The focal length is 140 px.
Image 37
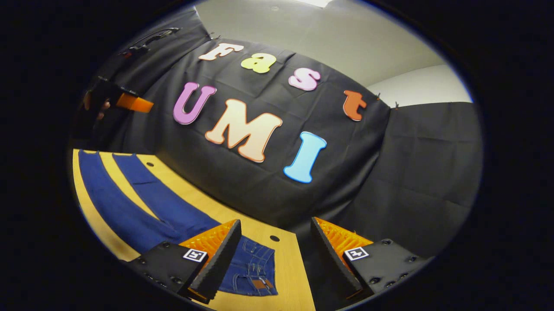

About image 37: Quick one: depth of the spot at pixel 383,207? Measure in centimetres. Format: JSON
{"answer_cm": 54.4}
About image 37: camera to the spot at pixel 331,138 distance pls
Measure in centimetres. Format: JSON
{"answer_cm": 73.0}
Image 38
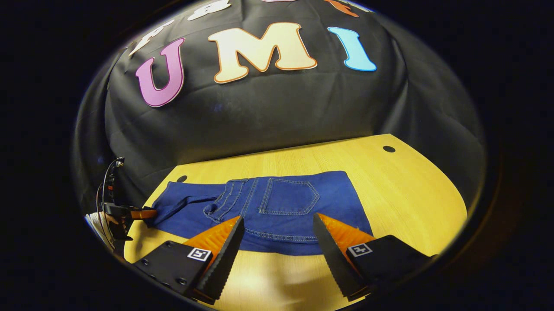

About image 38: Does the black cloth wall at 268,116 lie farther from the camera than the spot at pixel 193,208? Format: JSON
{"answer": true}
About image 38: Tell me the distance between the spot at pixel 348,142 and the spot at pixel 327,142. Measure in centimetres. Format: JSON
{"answer_cm": 9.1}
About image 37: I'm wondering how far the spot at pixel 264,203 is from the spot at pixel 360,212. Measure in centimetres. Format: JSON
{"answer_cm": 56.9}
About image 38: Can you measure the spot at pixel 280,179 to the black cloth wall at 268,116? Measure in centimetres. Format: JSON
{"answer_cm": 27.2}
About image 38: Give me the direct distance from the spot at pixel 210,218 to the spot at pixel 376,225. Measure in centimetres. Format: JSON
{"answer_cm": 36.5}
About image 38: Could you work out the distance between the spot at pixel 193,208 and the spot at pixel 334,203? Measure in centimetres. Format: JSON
{"answer_cm": 36.4}
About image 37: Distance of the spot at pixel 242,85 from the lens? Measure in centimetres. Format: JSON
{"answer_cm": 68.7}
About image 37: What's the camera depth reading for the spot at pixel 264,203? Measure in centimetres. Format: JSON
{"answer_cm": 68.9}
